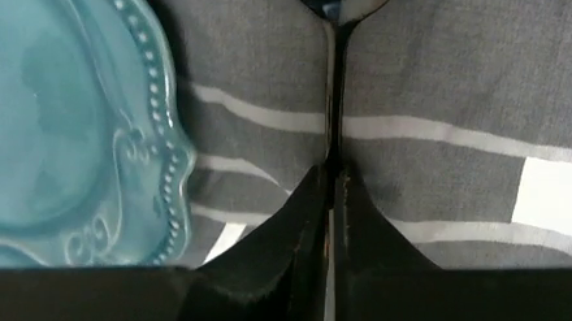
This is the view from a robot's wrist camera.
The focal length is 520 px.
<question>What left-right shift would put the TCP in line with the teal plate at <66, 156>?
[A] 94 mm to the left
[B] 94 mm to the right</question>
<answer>A</answer>
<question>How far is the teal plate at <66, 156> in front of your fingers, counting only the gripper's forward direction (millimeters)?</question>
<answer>20 mm</answer>
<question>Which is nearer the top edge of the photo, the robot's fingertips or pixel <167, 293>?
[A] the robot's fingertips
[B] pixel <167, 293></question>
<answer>A</answer>
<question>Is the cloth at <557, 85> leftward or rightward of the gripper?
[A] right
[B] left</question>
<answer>A</answer>
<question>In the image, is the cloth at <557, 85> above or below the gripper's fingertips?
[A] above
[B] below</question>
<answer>A</answer>
